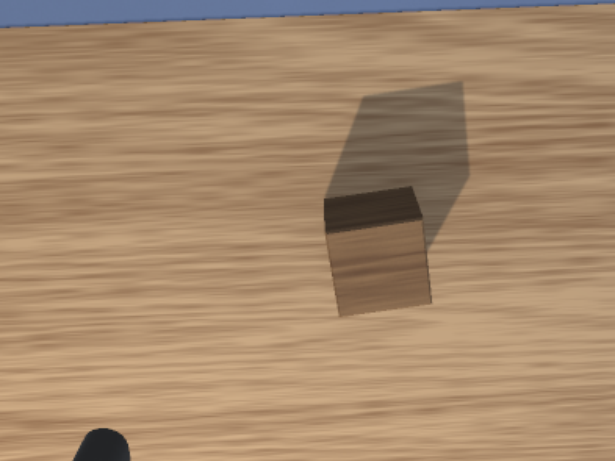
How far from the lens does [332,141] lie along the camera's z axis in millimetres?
227

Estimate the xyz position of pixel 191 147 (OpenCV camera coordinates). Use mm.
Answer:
(-36, -26, 228)

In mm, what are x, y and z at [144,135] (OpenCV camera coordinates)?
(-51, -30, 227)

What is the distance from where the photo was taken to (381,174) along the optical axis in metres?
0.231

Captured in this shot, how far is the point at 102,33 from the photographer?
0.707 ft

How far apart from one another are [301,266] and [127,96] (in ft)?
0.256

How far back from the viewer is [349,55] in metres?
0.216

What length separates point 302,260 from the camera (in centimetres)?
24.3

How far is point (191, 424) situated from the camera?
270 millimetres

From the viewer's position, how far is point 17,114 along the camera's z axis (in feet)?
0.740

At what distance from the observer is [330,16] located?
21.2 cm
